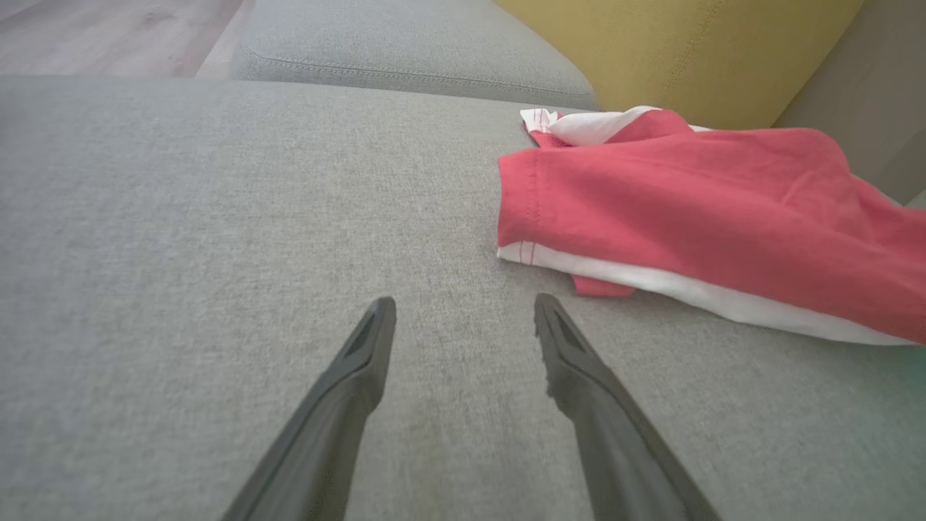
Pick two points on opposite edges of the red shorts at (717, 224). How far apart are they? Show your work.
Physical span ≈ 8.7 cm
Endpoints: (702, 308), (734, 131)
Apparent span = sqrt((734 - 702)^2 + (308 - 131)^2) = 180 px
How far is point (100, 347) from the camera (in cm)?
10.7
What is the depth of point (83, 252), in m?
0.128
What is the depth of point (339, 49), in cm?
43.4
